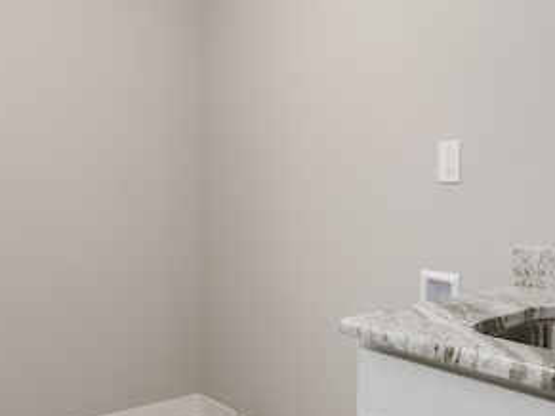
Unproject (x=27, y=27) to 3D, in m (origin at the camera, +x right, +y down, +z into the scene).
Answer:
(-0.98, -0.71, 2.46)

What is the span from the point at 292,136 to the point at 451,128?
2.50 ft

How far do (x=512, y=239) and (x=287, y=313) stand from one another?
1070 millimetres

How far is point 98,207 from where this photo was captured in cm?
265

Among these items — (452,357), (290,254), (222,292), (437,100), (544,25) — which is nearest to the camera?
(452,357)

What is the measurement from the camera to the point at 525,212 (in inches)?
61.6

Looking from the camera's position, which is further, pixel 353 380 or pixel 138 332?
pixel 138 332

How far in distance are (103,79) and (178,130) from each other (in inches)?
15.9

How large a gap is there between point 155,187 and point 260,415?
1.11m

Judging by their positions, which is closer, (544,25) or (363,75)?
(544,25)

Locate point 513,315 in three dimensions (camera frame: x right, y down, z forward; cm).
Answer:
(50, 23, 122)

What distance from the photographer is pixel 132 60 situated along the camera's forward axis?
272cm

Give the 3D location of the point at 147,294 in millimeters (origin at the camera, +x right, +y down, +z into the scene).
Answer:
(-584, 396, 2803)

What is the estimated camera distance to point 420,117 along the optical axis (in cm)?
184

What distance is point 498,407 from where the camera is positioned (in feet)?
3.00

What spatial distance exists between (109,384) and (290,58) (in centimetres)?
161

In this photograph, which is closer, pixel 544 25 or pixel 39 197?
pixel 544 25

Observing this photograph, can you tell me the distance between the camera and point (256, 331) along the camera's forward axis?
2593 mm

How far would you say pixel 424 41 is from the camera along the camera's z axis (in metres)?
1.82

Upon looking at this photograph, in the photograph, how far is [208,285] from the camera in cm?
292

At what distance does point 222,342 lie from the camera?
282cm

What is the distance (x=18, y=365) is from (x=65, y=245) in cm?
50

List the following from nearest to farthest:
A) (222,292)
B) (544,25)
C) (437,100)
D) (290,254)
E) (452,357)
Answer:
(452,357) → (544,25) → (437,100) → (290,254) → (222,292)
